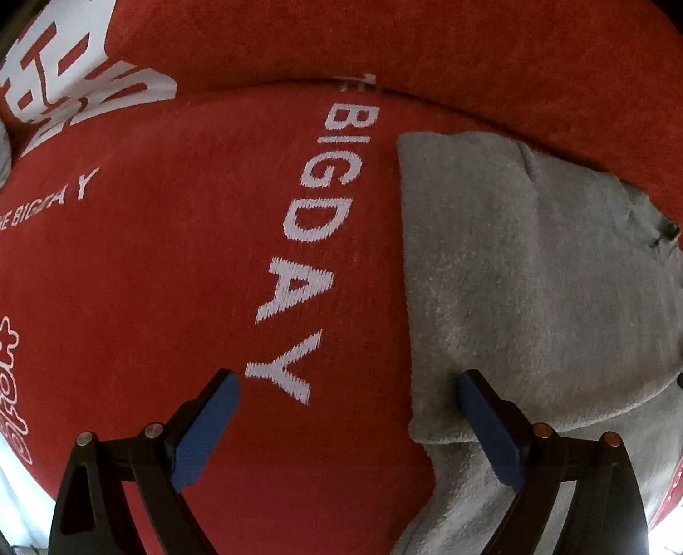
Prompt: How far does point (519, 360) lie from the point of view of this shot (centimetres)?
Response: It's 10.3 cm away.

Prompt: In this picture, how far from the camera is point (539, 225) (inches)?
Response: I'd say 5.0 in.

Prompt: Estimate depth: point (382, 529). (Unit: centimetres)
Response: Close to 10.1 cm.

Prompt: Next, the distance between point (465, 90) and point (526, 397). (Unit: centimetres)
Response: Estimated: 18.9 cm.

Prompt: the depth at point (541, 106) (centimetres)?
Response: Roughly 12.5 cm.

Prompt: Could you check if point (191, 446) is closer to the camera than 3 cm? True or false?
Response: false

